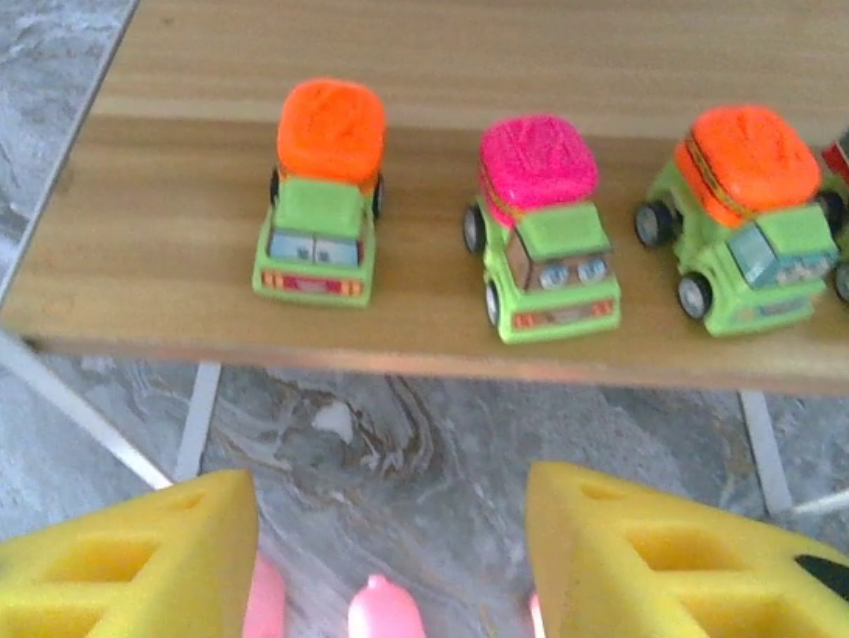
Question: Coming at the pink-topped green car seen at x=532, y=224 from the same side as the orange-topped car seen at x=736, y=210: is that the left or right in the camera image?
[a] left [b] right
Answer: b

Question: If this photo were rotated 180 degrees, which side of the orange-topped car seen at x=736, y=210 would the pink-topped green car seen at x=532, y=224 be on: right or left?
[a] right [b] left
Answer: a

